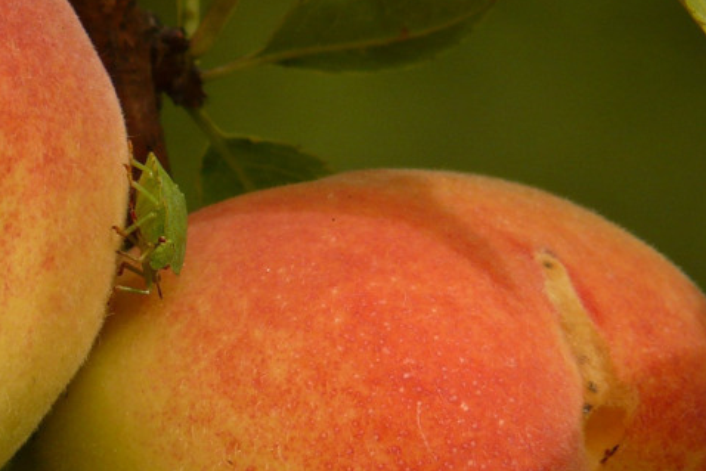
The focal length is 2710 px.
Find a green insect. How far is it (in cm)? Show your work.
Location: (151, 228)
Edges: (144, 296), (157, 157)
Span in the image = sqrt((157 - 144)^2 + (296 - 157)^2) = 140 px
Real span ≈ 1.3 cm
Distance from the camera = focal length * real span / span in the image = 2710 * 1.3 / 140 = 25.2 cm
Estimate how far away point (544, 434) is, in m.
0.244
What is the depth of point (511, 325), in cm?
24.9
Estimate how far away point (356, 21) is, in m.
0.301
